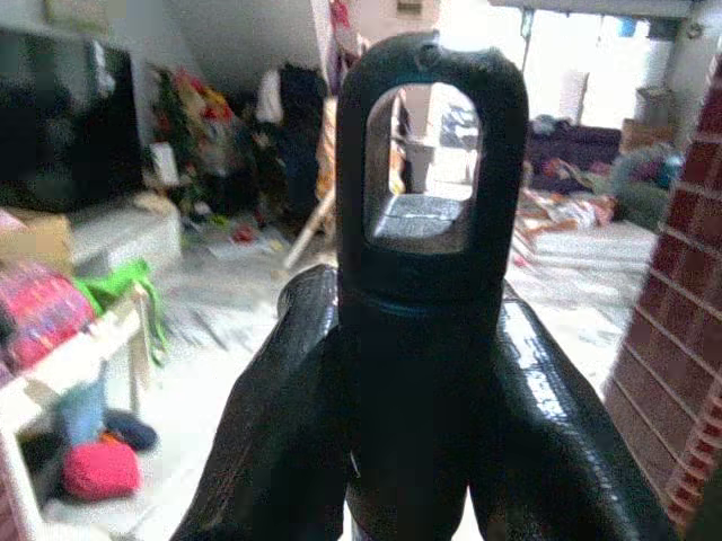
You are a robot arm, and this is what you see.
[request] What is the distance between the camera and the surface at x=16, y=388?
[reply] 82.9cm
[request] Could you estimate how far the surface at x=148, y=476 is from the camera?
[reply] 111.5cm
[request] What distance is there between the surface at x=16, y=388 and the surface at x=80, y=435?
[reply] 37.6cm
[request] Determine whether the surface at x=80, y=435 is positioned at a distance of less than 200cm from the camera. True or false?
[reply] True
